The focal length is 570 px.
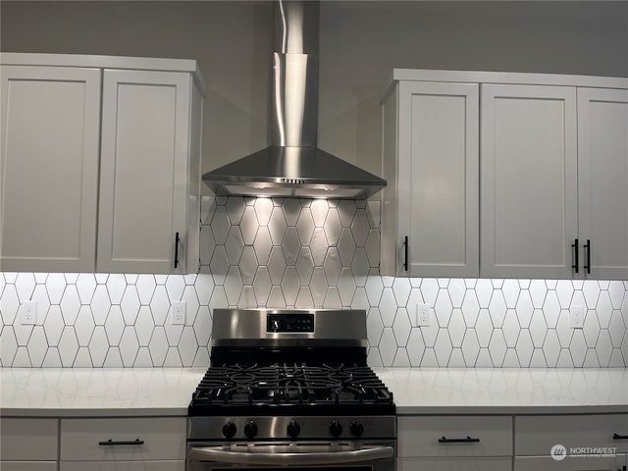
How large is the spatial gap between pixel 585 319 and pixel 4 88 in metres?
3.06

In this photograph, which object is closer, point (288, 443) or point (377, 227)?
point (288, 443)

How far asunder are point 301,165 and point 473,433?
133 cm

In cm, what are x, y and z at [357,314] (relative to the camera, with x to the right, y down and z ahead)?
(22, 40, 285)

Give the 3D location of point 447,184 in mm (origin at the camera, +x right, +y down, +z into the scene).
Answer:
(627, -236, 2646)

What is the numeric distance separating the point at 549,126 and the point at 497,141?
264 millimetres

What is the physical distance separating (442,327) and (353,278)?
0.53m

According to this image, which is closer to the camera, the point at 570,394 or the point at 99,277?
the point at 570,394

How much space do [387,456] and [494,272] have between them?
1.01 m

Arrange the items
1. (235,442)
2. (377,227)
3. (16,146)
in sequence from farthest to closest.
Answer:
(377,227) → (16,146) → (235,442)

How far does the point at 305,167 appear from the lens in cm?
255

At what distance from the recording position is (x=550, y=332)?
2990mm

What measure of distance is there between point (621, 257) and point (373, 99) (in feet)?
4.75

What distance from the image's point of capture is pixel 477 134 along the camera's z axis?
265 cm

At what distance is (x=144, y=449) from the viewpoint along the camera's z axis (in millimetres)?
2100

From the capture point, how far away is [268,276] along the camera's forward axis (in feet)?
9.55

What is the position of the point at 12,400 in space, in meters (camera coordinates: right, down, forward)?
(-1.15, 0.63, 2.16)

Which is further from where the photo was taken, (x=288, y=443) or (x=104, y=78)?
(x=104, y=78)

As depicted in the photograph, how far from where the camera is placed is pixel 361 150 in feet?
9.77

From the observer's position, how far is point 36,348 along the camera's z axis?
2801mm

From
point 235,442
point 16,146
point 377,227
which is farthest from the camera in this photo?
point 377,227

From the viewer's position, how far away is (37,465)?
6.83ft

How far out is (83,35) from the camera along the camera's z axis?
2.91m
